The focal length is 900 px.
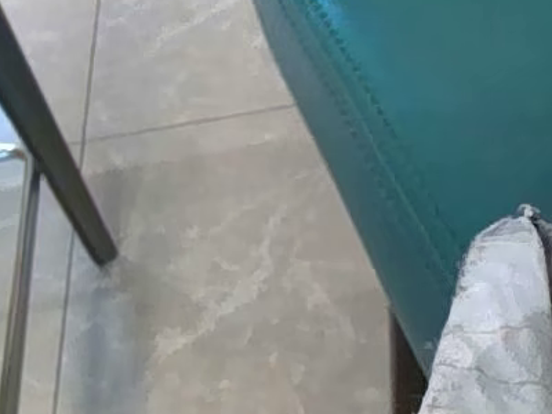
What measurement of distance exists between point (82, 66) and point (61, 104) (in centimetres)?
9.6

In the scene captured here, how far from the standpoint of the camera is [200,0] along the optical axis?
5.237ft

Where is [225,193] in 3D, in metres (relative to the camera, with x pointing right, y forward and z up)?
(-0.059, 1.217, 0.015)

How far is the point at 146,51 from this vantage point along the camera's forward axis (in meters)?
1.505

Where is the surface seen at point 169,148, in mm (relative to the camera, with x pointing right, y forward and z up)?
(-139, 1308, 78)

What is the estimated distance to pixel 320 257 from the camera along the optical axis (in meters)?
1.098

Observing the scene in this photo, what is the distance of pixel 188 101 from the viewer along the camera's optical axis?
1385 mm

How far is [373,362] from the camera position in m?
0.965

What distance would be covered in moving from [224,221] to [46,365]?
0.901ft

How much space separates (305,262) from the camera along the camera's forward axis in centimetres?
109.5

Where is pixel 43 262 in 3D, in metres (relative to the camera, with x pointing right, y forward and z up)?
(-0.276, 1.177, -0.072)

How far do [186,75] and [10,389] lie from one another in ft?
2.273

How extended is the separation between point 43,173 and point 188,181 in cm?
24.1

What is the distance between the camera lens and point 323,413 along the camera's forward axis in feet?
3.046

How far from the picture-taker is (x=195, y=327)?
1.052m

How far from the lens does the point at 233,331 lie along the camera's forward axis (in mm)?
1037
